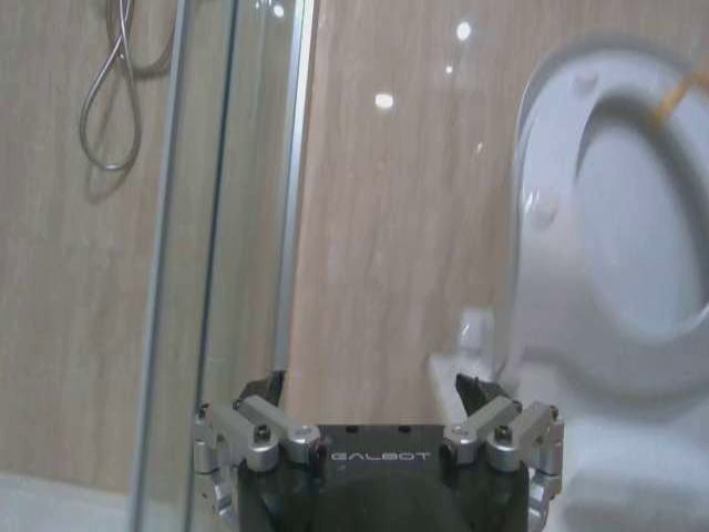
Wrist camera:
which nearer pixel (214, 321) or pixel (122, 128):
pixel (214, 321)
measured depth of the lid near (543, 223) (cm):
51.2
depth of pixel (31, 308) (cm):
90.3
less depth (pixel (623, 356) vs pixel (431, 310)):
pixel (623, 356)
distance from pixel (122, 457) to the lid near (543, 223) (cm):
100.3
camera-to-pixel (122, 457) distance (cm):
87.7
